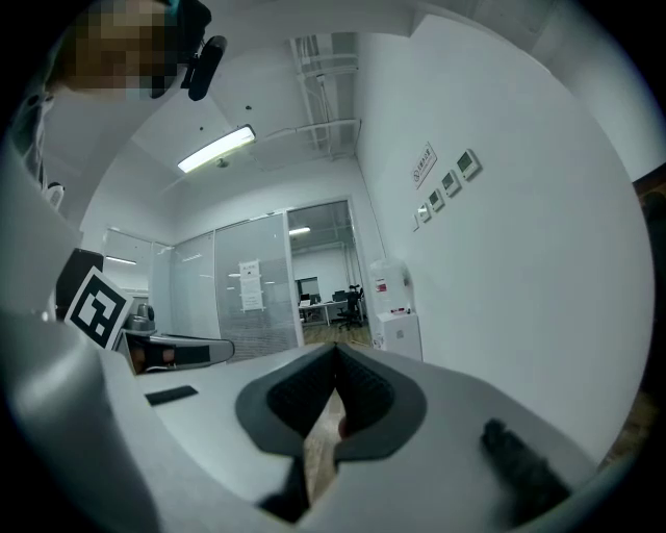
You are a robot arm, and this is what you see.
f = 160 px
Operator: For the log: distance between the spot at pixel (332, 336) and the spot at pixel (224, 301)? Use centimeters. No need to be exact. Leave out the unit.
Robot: 269
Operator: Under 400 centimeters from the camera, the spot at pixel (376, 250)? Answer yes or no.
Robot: yes
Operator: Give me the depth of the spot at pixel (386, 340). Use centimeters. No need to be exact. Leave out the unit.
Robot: 110
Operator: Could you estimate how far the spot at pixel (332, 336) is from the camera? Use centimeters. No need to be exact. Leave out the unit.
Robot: 381
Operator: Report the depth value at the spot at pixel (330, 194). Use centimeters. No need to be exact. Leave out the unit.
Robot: 212
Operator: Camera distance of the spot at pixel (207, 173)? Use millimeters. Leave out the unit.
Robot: 2351
